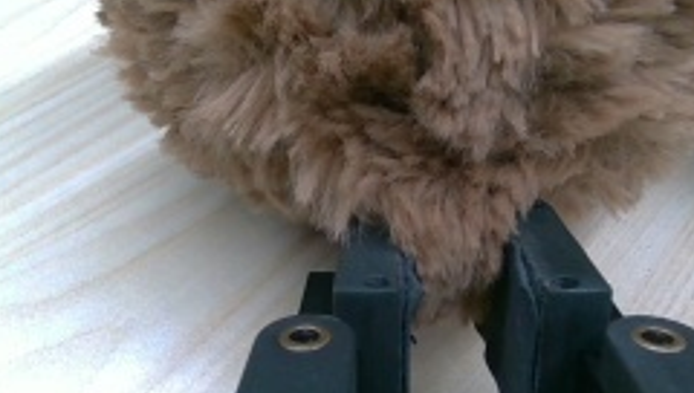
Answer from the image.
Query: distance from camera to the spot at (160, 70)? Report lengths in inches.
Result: Around 3.7 in
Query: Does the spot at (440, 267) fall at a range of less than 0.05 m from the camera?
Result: No
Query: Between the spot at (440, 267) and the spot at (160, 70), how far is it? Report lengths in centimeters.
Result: Around 5.0 cm
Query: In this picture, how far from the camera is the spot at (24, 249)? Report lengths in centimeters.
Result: Around 15.4 cm
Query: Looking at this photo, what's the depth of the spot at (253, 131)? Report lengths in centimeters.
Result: Around 8.9 cm
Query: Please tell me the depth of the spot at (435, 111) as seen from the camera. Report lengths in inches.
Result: Around 3.2 in
